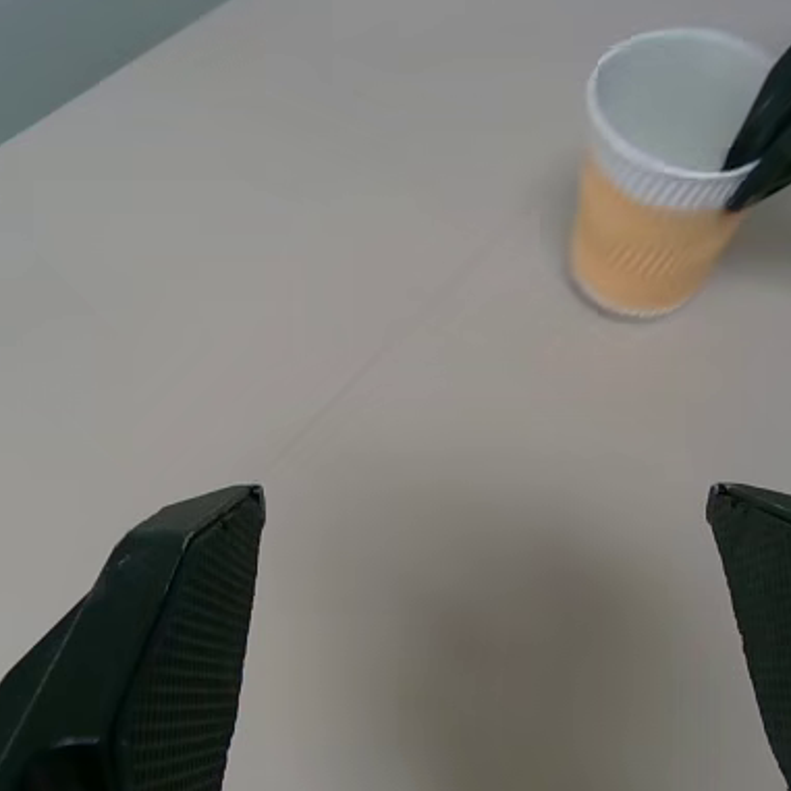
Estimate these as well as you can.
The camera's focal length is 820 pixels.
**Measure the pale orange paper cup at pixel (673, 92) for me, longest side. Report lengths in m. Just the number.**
0.107

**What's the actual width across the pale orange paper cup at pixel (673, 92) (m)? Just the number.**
0.053

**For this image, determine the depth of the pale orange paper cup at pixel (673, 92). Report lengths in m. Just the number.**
0.303

